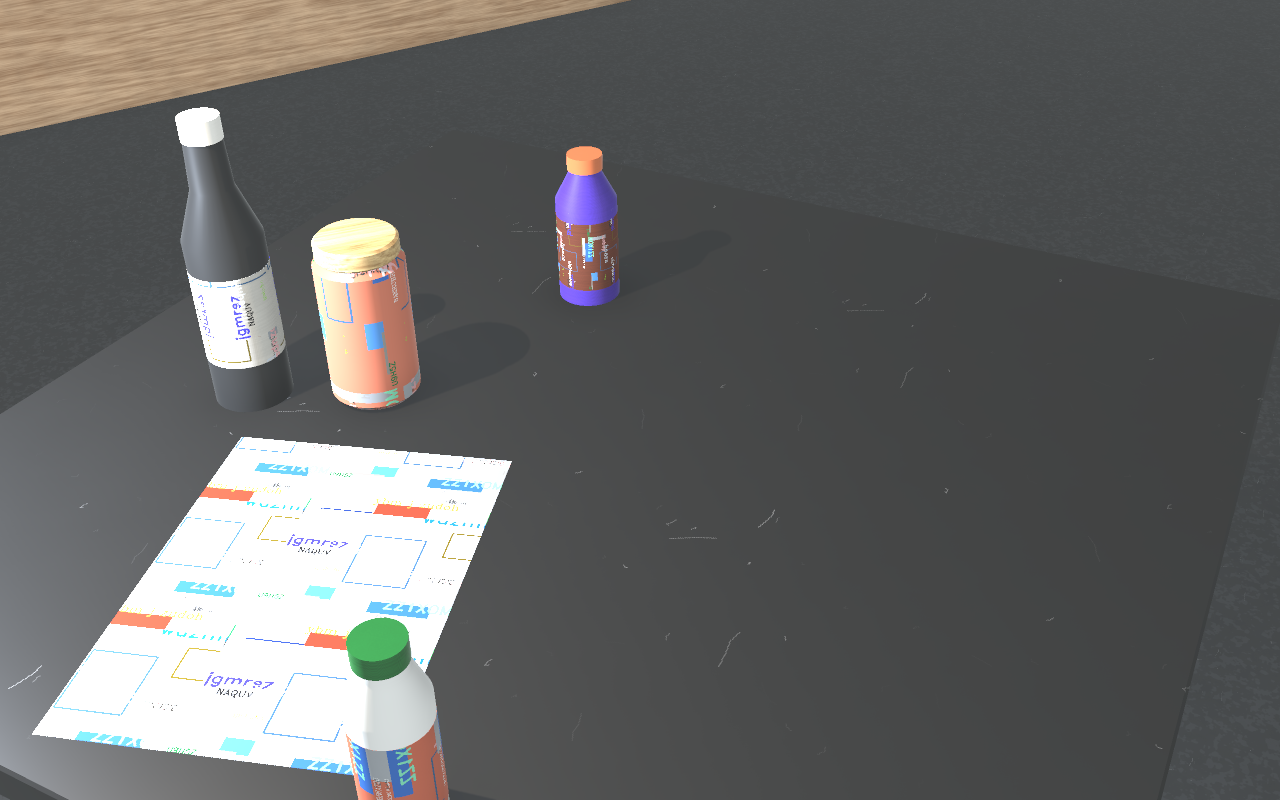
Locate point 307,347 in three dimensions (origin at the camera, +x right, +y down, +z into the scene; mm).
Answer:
(-277, -44, 1124)

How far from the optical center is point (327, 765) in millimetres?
754

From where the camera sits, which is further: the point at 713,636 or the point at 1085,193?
the point at 1085,193

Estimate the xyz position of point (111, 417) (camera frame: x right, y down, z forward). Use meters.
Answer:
(-0.409, 0.014, 1.043)

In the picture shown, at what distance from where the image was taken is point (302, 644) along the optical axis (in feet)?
2.735

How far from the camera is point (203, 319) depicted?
39.67 inches

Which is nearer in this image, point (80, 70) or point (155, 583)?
point (155, 583)

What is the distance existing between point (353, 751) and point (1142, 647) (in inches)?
18.65

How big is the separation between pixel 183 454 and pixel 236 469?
0.159ft

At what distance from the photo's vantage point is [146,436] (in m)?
1.021

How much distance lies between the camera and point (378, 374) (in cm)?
102.3

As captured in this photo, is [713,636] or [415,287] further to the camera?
[415,287]

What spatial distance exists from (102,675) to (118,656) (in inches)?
0.65

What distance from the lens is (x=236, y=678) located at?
31.91 inches

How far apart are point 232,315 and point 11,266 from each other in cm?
214.4

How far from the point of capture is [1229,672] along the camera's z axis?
6.028 feet

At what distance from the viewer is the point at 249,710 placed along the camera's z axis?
2.589 ft

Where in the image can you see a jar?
[365,313]
